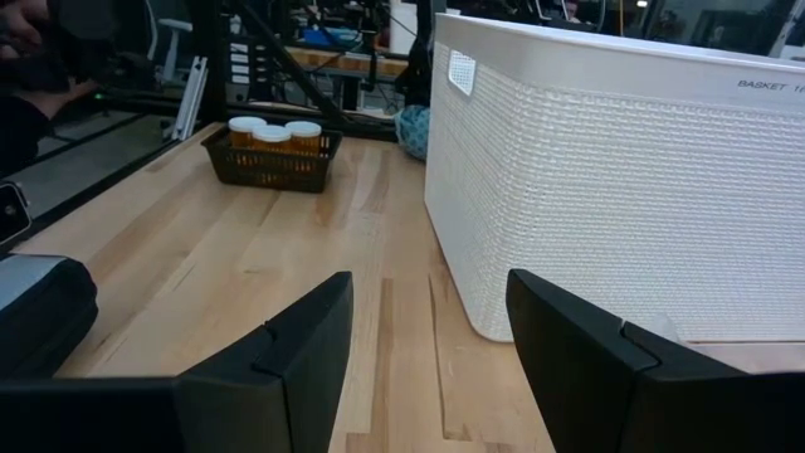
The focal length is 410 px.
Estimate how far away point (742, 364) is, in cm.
32.9
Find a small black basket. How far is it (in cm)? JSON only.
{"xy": [247, 167], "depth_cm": 48.4}
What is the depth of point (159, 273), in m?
0.35
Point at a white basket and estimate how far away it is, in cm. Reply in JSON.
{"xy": [616, 157], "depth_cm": 21.2}
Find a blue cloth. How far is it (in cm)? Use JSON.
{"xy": [411, 120], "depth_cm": 65.6}
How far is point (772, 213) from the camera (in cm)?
25.1
